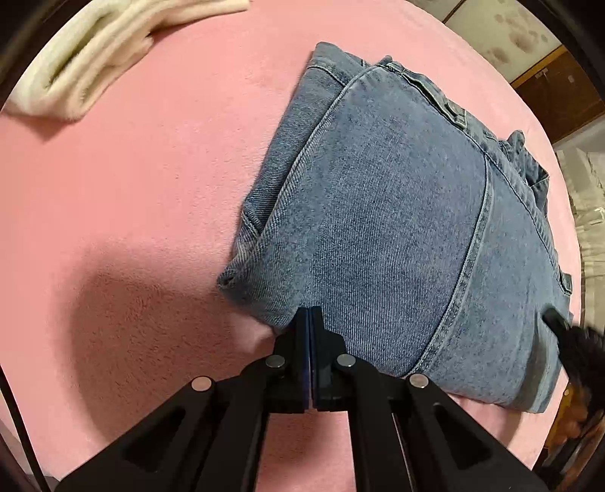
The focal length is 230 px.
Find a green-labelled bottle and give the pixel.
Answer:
I can't tell, because I don't see any green-labelled bottle.
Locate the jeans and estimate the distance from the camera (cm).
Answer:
397,212, 14.0 centimeters
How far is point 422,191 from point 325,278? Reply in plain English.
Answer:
Looks like 9.8 centimeters.
